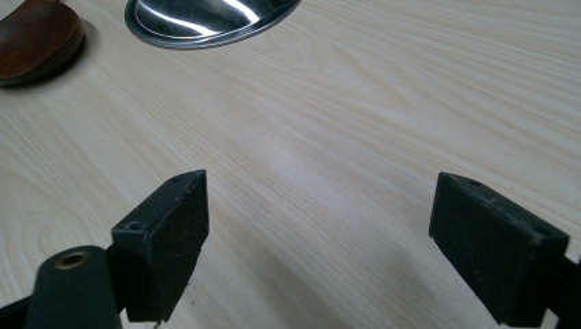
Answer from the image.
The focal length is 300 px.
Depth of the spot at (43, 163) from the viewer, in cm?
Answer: Its depth is about 16.4 cm.
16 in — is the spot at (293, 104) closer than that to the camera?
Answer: Yes.
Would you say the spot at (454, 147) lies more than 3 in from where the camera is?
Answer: Yes.
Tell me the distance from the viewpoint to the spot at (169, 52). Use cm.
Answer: Its depth is about 20.8 cm.
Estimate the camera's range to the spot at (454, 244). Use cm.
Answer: 8.2 cm or so.
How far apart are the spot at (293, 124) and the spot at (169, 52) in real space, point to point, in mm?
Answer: About 114 mm.
